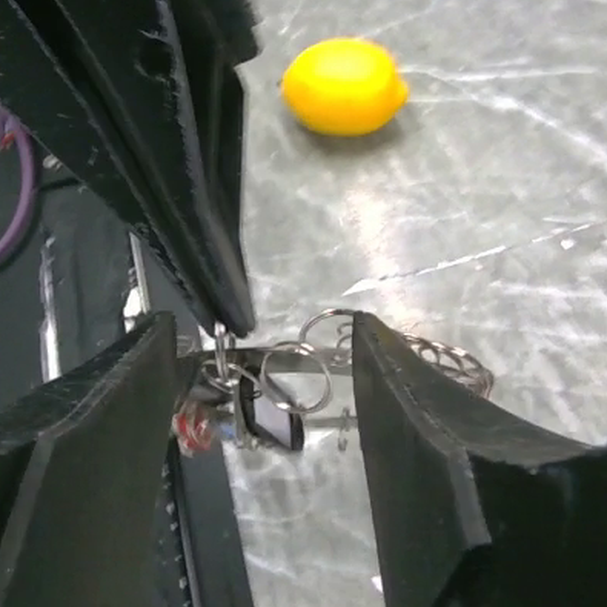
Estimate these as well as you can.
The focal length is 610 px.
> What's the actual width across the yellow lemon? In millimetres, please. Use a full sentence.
From the image, the width of the yellow lemon is estimated at 90mm.
